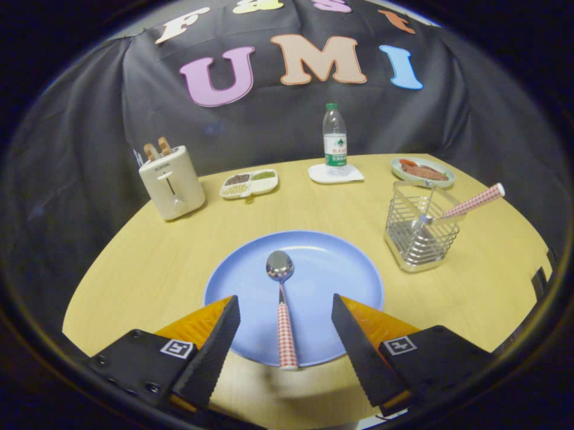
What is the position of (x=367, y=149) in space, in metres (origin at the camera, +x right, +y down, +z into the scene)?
(0.326, -0.310, 0.713)

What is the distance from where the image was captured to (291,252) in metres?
0.272

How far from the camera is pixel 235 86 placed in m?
0.560

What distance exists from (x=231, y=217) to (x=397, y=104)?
31.12 inches

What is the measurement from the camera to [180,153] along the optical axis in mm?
381

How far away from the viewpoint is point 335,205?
0.394 m

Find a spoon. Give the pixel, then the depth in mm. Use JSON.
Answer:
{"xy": [282, 301], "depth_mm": 195}

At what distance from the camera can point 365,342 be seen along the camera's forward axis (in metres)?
0.073

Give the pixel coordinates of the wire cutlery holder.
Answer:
[421, 230]

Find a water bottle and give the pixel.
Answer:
(335, 140)

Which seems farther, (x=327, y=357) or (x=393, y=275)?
(x=393, y=275)

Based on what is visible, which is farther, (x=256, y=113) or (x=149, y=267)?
(x=256, y=113)

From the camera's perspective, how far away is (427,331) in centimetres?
6.1

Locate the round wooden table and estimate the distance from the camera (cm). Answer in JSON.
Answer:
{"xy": [141, 263], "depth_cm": 29.3}

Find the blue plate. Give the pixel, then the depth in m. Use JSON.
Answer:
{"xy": [332, 263], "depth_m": 0.244}

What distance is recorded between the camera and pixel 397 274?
0.709 ft

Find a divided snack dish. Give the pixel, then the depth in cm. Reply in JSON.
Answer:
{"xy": [249, 183], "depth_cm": 51.2}

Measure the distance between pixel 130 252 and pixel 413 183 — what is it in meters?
0.549

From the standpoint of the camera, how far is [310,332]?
162 mm

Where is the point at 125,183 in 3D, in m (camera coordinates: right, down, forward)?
(-0.763, -0.185, 0.682)

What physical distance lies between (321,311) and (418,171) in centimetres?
47.7

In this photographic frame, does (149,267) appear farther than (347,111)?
No

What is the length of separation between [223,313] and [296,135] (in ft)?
2.378
